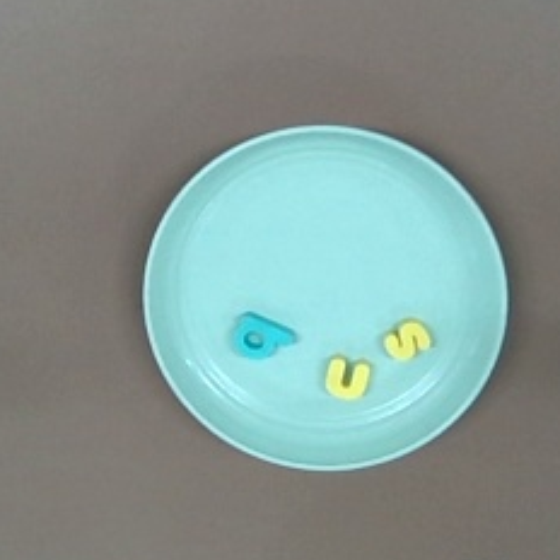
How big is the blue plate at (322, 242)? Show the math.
Real span ~ 19.9 cm
Opposite edges: (143, 298), (505, 298)
Apparent span = 505 - 143 = 362 px
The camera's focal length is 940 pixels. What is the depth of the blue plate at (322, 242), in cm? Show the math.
Distance = focal length * real span / apparent span = 940 * 19.9 / 362 = 51.7 cm
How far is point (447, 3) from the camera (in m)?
0.49
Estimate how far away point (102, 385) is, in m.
0.56
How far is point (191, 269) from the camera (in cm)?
53.2
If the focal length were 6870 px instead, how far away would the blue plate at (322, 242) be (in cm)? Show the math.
Distance = focal length * real span / apparent span = 6870 * 19.9 / 362 = 377.7 cm
